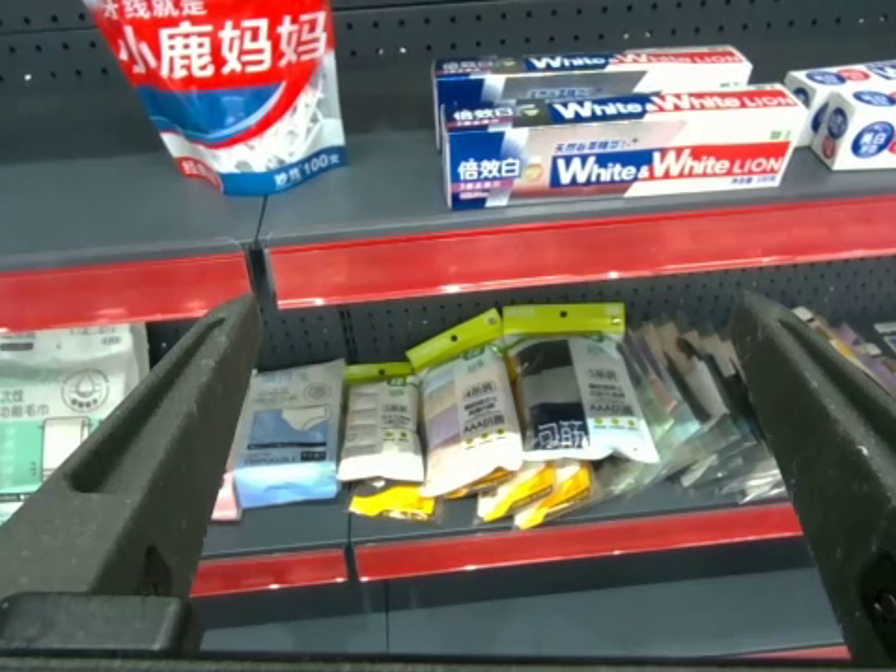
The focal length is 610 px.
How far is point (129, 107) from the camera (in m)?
0.566
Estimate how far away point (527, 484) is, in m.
0.681
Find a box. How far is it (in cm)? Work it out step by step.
Pixel: (700, 140)
Edge pixels: (445, 158), (793, 133)
Size in the image = √((793 - 445)² + (158 - 133)²) = 349 px
Actual size ≈ 22.0 cm
Distance from the camera = focal length × actual size / size in the image = 610 × 22.0 / 349 = 38.5 cm
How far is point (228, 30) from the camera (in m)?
0.368
